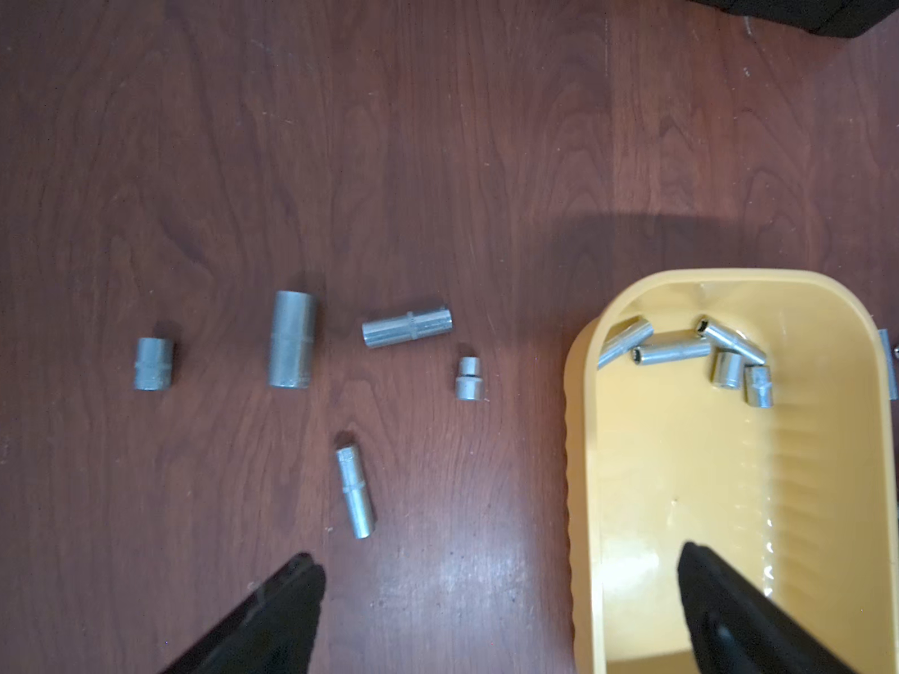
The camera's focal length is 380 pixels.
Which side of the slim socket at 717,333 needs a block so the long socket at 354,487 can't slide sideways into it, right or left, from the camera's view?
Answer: Left.
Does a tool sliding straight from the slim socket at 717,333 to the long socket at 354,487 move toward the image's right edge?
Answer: No.
